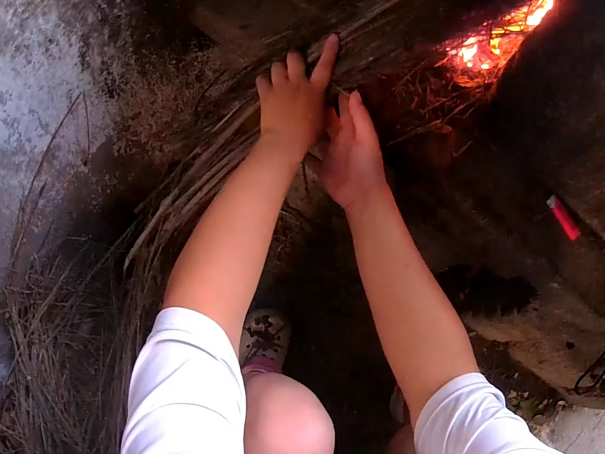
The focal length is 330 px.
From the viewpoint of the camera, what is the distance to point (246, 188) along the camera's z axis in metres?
0.289

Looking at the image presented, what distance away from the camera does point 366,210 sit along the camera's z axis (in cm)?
33.8

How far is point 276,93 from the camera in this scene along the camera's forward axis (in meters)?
0.364

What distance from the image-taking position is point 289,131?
1.144ft

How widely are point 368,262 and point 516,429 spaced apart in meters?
0.220

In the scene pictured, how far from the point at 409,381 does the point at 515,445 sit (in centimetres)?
12.9

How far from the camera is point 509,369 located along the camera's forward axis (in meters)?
0.736

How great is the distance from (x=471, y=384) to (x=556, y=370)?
0.645 metres

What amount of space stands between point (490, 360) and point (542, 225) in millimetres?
536

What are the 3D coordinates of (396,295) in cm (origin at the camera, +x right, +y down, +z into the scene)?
(9.1, 6.9, 31.4)

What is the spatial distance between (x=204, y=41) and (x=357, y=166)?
0.480 meters

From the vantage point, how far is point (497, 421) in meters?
0.208

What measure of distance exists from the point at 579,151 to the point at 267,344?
0.671m

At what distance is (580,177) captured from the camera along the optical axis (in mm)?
341

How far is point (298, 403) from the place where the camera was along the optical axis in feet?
0.956

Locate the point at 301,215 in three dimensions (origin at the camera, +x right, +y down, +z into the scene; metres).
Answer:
(-0.003, -0.028, 0.802)

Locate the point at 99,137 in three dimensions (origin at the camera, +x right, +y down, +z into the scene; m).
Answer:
(-0.406, -0.160, 0.541)

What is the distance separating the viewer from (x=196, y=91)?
0.674 metres
